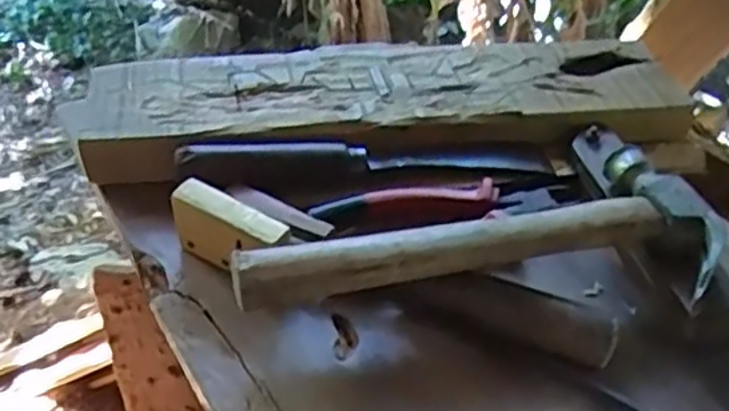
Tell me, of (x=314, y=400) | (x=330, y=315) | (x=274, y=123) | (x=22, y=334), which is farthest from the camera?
(x=22, y=334)

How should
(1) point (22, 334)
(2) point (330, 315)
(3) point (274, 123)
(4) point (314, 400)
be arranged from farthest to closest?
(1) point (22, 334)
(3) point (274, 123)
(2) point (330, 315)
(4) point (314, 400)

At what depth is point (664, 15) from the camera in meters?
0.840

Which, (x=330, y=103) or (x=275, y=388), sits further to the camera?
(x=330, y=103)

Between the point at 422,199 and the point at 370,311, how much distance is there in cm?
9.7

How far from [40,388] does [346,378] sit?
127.7 cm

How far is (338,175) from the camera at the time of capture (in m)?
0.533

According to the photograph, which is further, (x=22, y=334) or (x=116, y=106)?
(x=22, y=334)

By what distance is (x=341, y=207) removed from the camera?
0.509 meters

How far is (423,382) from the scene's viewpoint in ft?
1.384

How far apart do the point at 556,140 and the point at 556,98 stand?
37mm

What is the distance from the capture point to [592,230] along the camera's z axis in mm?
447

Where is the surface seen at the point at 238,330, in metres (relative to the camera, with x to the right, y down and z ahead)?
(-0.075, 0.074, 0.449)

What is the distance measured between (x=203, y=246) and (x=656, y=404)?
0.279 meters

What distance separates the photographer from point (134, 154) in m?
0.527

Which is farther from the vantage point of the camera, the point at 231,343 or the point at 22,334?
the point at 22,334

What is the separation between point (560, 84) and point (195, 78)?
284 mm

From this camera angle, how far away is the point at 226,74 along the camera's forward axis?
58.7 centimetres

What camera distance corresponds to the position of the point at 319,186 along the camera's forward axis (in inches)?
20.85

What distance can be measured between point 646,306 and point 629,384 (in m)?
0.072

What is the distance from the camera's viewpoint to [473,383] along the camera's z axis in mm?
420

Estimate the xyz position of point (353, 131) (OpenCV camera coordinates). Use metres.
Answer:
(-0.008, -0.053, 0.544)

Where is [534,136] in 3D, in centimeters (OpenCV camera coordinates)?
(12.9, -5.2, 57.2)
